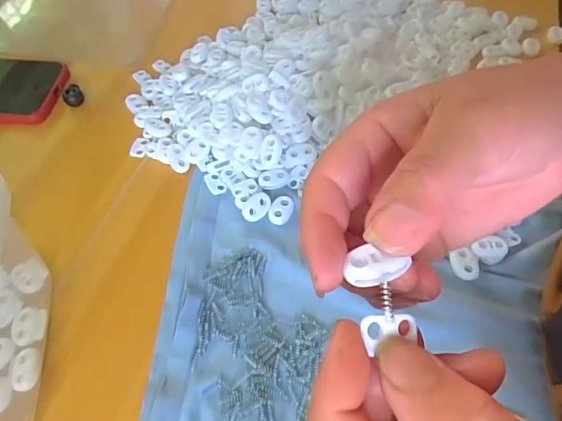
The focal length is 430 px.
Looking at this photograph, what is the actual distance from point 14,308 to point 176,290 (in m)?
0.094

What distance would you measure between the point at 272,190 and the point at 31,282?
0.162m

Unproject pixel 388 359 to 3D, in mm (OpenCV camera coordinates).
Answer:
(31, 43, 123)

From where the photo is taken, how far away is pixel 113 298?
0.266 metres

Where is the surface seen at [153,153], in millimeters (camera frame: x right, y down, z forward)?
(-95, -43, 322)

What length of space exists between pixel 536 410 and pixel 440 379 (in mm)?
155

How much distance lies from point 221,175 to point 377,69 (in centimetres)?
14.1

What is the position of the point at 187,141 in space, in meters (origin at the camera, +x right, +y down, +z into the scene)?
(-0.070, -0.052, 0.322)

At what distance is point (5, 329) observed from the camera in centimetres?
24.6

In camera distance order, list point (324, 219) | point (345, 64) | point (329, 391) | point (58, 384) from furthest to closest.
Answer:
point (345, 64), point (58, 384), point (324, 219), point (329, 391)

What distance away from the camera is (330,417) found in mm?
112

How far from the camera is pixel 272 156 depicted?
0.302 m

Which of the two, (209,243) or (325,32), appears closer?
(209,243)

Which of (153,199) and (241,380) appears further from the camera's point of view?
(153,199)

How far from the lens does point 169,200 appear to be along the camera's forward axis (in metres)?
0.307

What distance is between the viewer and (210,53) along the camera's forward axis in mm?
373

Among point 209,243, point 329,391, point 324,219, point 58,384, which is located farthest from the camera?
point 209,243

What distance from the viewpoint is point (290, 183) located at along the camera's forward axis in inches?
12.16

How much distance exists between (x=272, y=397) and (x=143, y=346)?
0.083 m

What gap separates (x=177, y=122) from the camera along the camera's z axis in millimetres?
337

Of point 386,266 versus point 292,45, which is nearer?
point 386,266

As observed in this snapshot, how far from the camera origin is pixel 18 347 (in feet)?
0.788

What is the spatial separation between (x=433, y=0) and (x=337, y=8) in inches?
4.04
